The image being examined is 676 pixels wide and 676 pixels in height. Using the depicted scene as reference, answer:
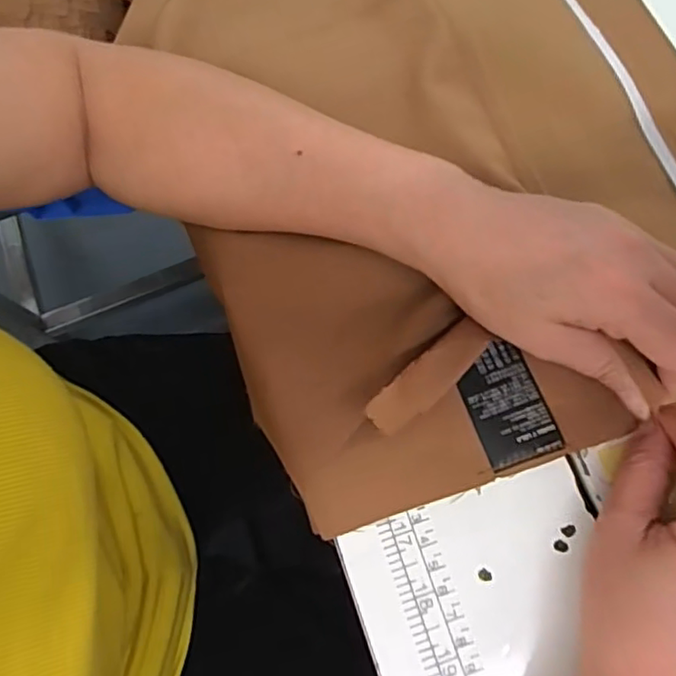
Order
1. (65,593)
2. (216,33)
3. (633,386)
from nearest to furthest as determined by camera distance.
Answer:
(65,593) → (633,386) → (216,33)

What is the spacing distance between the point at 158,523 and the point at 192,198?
23.3cm

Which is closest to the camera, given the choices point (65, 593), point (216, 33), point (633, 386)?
point (65, 593)

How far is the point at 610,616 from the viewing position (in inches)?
9.13

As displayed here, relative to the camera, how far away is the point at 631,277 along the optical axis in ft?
0.744

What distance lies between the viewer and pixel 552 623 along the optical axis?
27.0 centimetres

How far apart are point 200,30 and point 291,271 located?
0.531ft

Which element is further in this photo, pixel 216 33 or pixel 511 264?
pixel 216 33

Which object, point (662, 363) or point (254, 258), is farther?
point (254, 258)

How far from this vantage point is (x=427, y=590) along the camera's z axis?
0.271 meters

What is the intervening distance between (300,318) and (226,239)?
2.31 inches

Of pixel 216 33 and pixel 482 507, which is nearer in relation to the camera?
pixel 482 507

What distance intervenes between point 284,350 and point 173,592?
0.661 feet

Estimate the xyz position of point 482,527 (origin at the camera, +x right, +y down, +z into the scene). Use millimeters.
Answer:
(62, 81, 277)

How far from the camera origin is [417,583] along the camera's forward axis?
0.272 m

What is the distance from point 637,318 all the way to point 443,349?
0.081 meters

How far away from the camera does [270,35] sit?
0.340 m

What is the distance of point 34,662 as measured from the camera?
0.205 metres

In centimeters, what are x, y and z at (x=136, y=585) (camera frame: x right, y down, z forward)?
(-12.1, 14.6, 37.5)

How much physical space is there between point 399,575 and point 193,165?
0.202 metres

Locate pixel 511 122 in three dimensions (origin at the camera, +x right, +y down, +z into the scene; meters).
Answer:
(0.092, -0.115, 0.317)

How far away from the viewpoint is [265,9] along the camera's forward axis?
343mm

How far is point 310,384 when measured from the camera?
0.950 feet
